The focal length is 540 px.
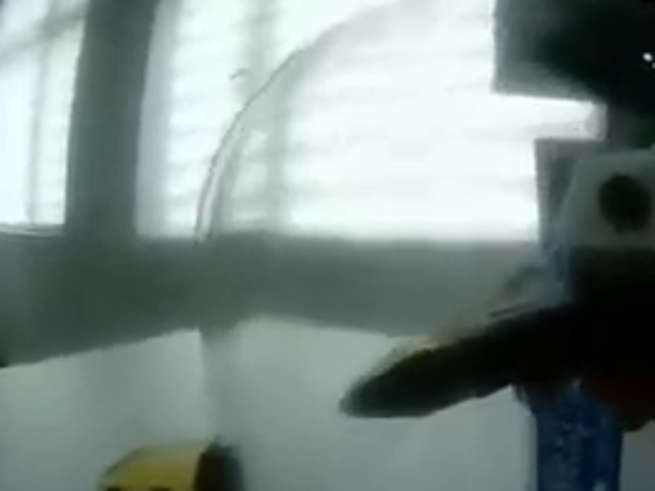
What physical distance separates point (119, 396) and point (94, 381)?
0.317ft

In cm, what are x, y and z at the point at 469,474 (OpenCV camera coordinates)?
(11.9, 21.4, 44.9)

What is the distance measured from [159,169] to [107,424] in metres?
1.535

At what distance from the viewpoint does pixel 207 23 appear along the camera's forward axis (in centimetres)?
190.2

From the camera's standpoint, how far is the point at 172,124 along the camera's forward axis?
196.8cm

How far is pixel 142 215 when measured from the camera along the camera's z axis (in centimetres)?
205.0

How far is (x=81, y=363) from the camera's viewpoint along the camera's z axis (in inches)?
34.24

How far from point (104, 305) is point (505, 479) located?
211.0 centimetres

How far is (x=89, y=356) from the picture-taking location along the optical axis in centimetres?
91.4

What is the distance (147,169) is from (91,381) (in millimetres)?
1409

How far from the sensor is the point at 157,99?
2021mm

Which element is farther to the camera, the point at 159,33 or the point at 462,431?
the point at 159,33

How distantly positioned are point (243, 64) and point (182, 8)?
48.4 centimetres

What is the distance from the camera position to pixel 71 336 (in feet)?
7.733

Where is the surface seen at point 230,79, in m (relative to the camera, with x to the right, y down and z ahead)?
(-0.375, -0.570, 1.825)

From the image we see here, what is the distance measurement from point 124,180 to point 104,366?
4.649 ft

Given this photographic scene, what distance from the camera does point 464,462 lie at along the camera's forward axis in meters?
0.474

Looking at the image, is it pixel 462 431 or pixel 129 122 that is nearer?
pixel 462 431

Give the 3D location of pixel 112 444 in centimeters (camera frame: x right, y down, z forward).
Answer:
(-25.7, 21.0, 53.2)

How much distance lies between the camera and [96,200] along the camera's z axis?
221.9 centimetres
